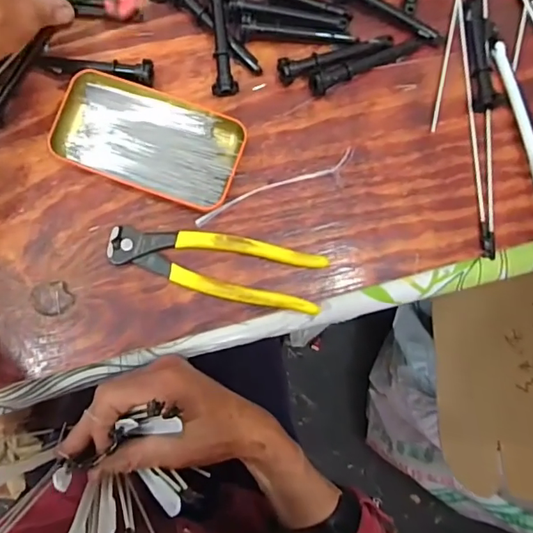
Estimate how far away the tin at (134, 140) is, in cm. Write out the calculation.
Opposite edges: (59, 106), (235, 170)
True span ≈ 14.6 cm
Span in the image = √((235 - 59)² + (170 - 106)²) = 187 px
Focal length ≈ 500 px
Depth = focal length · true span / span in the image = 500 · 14.6 / 187 = 39.0 cm
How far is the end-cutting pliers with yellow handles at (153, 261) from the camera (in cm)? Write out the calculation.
Opposite edges: (113, 227), (321, 268)
True span ≈ 16.5 cm
Span in the image = √((321 - 113)² + (268 - 227)²) = 212 px
Depth = focal length · true span / span in the image = 500 · 16.5 / 212 = 38.9 cm
